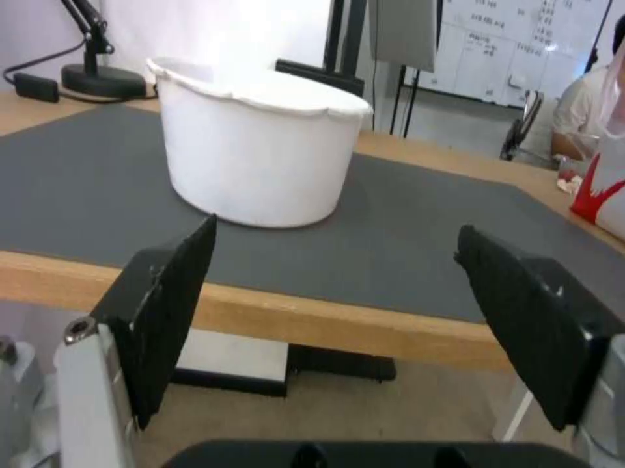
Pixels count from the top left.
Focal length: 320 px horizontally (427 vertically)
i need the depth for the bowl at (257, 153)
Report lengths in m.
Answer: 0.275 metres.
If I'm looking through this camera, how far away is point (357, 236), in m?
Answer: 0.348 metres.
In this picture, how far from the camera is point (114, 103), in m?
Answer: 0.565 metres.
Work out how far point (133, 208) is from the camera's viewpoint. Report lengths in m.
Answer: 0.300 metres.
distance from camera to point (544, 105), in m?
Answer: 2.038 metres.
